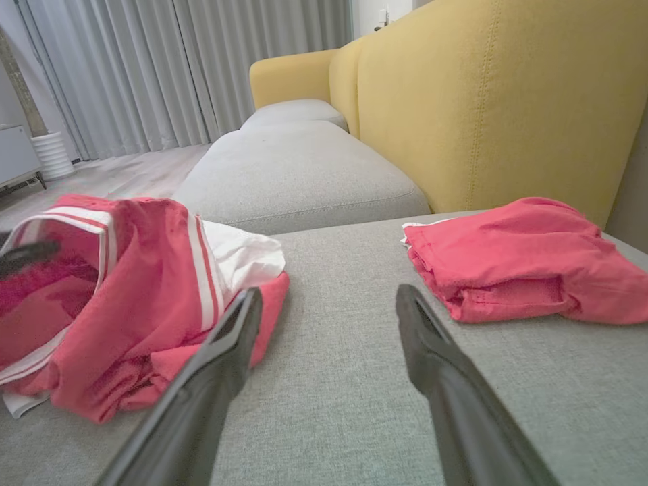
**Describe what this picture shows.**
Two dark gripper fingers reach over a grey sofa seat with a crumpled red and white garment on the left and a folded red one on the right, with a yellow backrest and grey curtains behind.

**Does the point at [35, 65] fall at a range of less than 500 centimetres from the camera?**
yep

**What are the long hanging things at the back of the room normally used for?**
Covering a window

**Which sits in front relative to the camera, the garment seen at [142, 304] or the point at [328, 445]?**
the point at [328, 445]

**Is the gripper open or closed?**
Open

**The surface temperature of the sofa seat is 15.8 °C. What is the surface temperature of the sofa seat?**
15.8 °C

